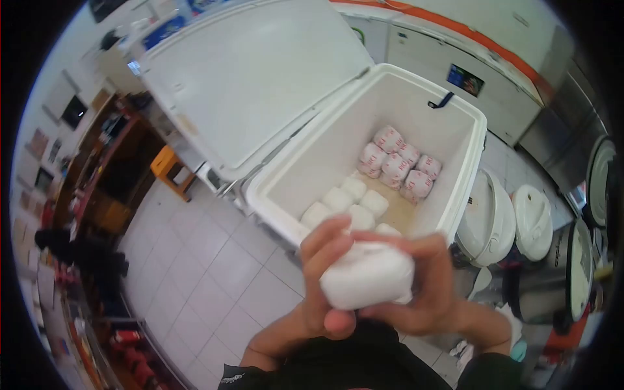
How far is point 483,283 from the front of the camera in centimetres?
47.0

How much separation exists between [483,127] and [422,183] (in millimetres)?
244

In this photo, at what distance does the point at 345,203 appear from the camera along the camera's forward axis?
0.516m

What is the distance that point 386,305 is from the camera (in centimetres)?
13.9

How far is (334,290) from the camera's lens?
13.2 centimetres

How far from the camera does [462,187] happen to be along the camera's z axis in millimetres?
271

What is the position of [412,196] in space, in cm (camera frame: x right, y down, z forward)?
(28.5, -2.7, 54.2)

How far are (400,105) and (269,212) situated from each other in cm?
46.1

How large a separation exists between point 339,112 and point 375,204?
28.1cm

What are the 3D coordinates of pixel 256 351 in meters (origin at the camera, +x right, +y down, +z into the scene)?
(-0.105, 0.258, 0.272)

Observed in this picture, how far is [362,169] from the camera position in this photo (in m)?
0.609

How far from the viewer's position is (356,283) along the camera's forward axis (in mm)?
126

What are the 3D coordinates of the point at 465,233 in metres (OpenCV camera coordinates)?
(0.347, 0.066, 0.364)

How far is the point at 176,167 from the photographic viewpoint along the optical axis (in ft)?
5.500

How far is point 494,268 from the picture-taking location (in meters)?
0.473
